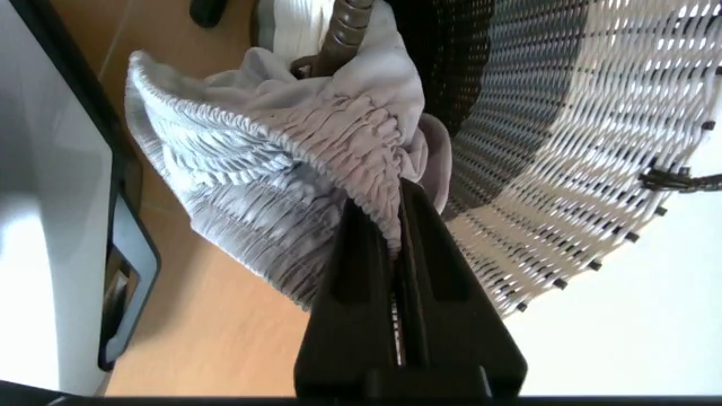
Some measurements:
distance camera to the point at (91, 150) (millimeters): 339
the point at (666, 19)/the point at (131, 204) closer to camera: point at (666, 19)
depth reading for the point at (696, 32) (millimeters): 270
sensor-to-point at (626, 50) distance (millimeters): 323
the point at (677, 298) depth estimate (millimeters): 564
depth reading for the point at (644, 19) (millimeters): 305
